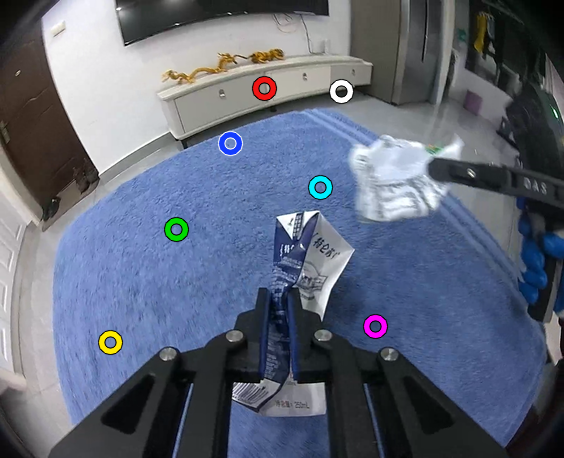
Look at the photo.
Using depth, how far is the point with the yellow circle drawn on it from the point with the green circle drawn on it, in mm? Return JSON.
{"value_mm": 151}
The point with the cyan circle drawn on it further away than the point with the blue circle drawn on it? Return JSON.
{"value": false}
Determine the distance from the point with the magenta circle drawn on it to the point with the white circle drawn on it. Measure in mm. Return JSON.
{"value_mm": 2298}
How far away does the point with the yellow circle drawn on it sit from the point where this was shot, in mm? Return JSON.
{"value_mm": 153}
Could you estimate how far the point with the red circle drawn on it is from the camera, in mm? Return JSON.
{"value_mm": 1165}
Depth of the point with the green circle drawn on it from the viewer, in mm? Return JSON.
{"value_mm": 229}
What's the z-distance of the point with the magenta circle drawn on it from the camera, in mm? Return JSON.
{"value_mm": 157}
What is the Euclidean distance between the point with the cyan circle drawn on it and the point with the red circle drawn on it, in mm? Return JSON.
{"value_mm": 1299}
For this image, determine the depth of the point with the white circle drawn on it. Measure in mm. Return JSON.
{"value_mm": 1767}
